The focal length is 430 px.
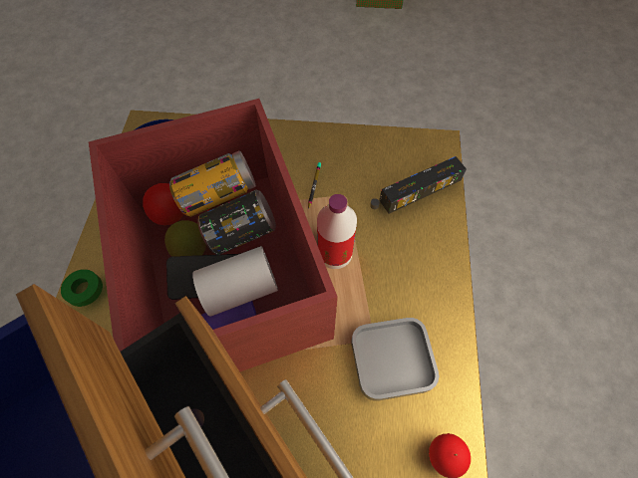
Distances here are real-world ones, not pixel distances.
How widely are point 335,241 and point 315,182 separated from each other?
234 millimetres

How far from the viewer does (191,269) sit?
0.729 meters

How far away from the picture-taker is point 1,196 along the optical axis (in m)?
2.056

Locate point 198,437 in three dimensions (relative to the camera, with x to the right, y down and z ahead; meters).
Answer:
(-0.078, 0.130, 0.280)

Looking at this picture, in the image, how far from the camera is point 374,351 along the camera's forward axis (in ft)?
2.539

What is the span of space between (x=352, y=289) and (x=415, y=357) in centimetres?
16.9

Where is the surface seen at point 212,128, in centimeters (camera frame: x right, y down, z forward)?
(-19.2, -20.0, 78.1)

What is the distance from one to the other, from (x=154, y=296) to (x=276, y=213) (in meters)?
0.292

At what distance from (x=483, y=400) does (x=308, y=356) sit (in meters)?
1.118

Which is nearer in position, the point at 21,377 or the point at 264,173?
the point at 21,377

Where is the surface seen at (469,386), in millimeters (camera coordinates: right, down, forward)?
(261, 257, 747)

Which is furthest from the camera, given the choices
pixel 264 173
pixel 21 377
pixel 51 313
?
pixel 264 173

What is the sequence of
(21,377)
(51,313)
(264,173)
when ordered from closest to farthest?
(51,313), (21,377), (264,173)

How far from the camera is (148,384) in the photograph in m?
0.481

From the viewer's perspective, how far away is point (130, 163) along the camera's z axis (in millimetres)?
785

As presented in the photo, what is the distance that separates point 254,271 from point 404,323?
1.006ft

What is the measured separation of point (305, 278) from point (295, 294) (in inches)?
1.43

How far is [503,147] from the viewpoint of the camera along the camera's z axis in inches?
85.49

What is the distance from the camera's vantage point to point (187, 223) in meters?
0.816

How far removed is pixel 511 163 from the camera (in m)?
2.124

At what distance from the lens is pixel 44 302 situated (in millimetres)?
275
